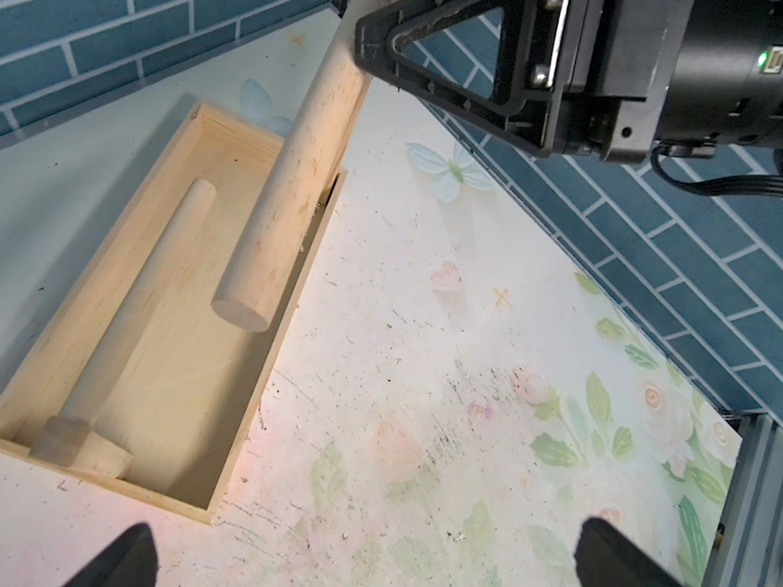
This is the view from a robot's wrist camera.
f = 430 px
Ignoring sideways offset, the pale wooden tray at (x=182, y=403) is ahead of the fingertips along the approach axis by 192 millimeters.
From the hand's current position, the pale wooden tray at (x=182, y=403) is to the left.
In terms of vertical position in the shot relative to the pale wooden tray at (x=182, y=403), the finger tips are further down.
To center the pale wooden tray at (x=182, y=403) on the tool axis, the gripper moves 140 millimeters to the left and 137 millimeters down.
